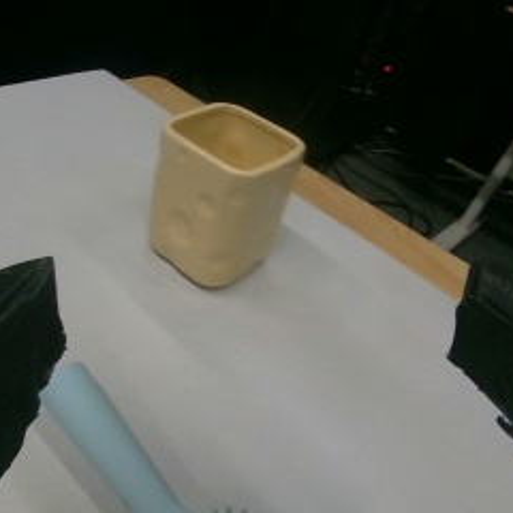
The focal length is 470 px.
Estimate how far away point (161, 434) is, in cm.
27.0
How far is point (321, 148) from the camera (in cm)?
182.4
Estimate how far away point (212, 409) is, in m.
0.29
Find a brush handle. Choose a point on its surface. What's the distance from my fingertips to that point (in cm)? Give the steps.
Where the fingertips would meet: at (245, 283), depth ≈ 11.2 cm
Brush handle: at (78, 405), depth ≈ 25.3 cm
Forward = object depth - fingertip depth = 25.3 - 11.2 = 14.1 cm
Right of the fingertips ≈ -8.0 cm
Down from the fingertips ≈ 7.5 cm
Distance = sqrt(forward^2 + right^2 + down^2) = sqrt(14.1^2 + (-8.0)^2 + 7.5^2) = 17.9 cm
